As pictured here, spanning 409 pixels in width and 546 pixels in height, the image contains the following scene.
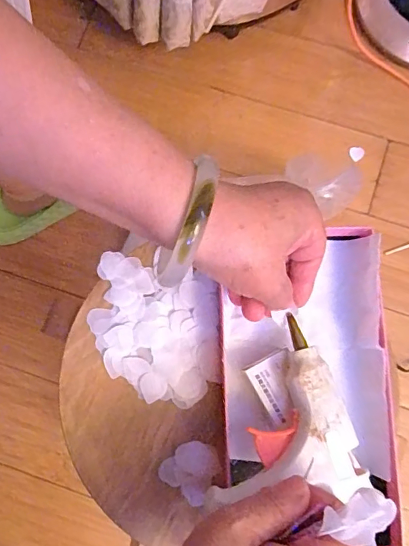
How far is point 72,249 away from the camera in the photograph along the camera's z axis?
666mm

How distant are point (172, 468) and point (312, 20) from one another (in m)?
0.710

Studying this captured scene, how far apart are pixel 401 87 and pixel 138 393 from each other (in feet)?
2.185

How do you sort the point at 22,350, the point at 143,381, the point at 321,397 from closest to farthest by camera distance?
the point at 321,397 < the point at 143,381 < the point at 22,350

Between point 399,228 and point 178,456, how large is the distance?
0.533 meters

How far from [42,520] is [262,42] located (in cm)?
78.1

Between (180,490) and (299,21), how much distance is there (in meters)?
0.714

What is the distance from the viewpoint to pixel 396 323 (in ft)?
2.243

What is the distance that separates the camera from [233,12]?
646 millimetres

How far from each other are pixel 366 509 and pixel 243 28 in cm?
72.4

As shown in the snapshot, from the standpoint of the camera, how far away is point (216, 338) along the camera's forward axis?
0.352 meters

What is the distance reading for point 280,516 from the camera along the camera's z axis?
25.1 cm

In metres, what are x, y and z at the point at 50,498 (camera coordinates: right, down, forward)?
(-0.213, 0.310, 0.583)

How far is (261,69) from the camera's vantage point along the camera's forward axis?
0.756m

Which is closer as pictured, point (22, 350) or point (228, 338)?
point (228, 338)

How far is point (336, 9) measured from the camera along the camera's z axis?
76.3 centimetres

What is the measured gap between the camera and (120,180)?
0.232 meters

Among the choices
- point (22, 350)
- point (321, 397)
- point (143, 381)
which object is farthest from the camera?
point (22, 350)

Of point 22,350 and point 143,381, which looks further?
point 22,350

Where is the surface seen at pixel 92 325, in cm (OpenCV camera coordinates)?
(-9.0, 4.3, 34.6)

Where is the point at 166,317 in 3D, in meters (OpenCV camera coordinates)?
(-0.033, 0.036, 0.349)

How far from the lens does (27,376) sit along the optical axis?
2.024 ft
